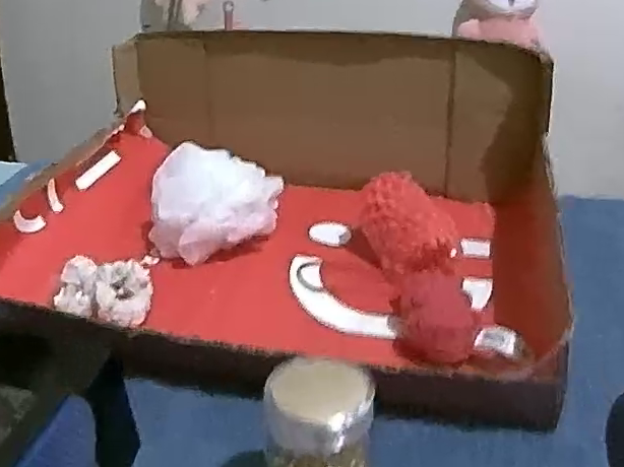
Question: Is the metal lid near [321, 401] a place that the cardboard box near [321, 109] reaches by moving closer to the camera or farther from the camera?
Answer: Closer.

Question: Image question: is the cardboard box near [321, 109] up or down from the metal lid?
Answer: Up.

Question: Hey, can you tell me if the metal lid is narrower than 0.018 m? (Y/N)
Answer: N.

